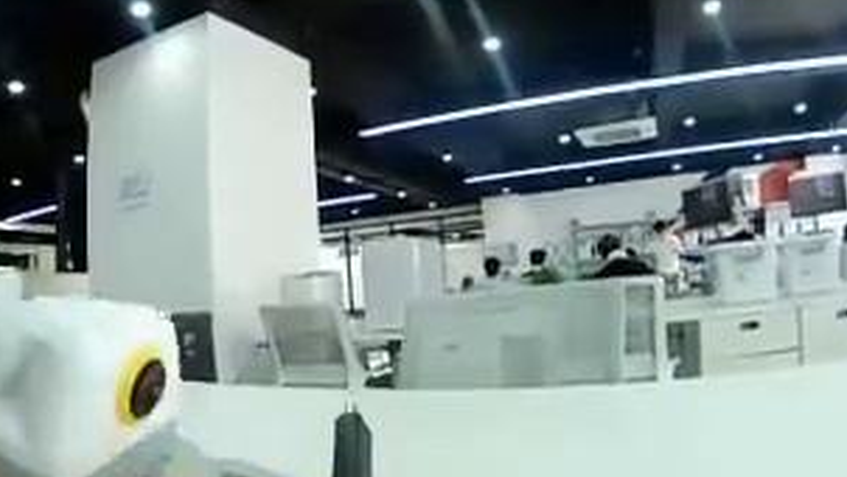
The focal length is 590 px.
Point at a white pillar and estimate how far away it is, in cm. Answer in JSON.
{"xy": [206, 214], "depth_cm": 297.9}
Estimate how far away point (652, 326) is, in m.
1.909
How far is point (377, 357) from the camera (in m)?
2.730
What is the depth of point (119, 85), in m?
3.384
